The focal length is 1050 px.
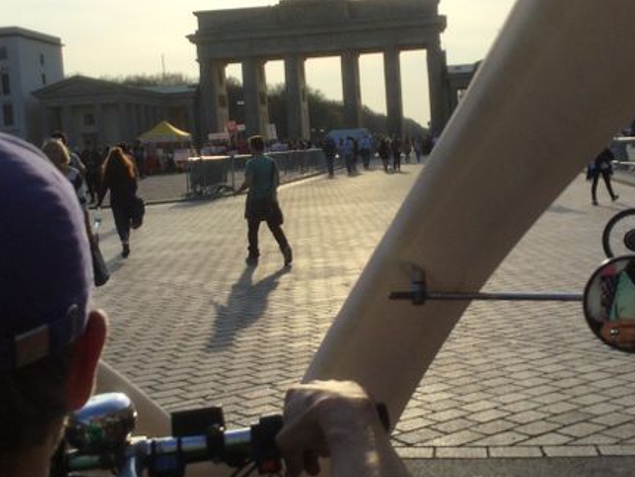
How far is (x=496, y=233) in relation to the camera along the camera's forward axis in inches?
91.8

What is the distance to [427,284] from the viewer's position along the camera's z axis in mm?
2381

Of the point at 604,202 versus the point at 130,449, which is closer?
the point at 130,449

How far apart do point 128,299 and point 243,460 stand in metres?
10.6

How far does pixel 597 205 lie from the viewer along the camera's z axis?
2156 centimetres

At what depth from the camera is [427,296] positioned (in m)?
2.32

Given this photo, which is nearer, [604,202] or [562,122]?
[562,122]

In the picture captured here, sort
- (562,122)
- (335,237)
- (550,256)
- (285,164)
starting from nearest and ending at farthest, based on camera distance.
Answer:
1. (562,122)
2. (550,256)
3. (335,237)
4. (285,164)

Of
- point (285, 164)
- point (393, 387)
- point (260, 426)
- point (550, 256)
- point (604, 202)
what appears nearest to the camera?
point (260, 426)

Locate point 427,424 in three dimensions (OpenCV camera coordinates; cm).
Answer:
(66, 112, 629)

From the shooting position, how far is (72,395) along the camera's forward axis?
3.73ft

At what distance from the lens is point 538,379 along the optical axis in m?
7.26

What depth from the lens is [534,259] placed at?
13.4m

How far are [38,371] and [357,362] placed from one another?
155 centimetres

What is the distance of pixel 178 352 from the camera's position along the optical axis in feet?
29.1

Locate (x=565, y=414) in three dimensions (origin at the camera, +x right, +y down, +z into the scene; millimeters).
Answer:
(1503, 1065, 6328)

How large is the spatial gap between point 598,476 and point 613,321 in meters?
3.42

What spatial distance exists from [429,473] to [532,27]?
3.74 m

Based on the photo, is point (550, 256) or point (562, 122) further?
point (550, 256)

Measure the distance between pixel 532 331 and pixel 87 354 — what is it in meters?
8.13

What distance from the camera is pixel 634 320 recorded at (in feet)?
6.55

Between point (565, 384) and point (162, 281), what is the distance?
24.9 feet

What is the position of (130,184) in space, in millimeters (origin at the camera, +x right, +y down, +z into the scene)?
(-3155, -905, 17703)
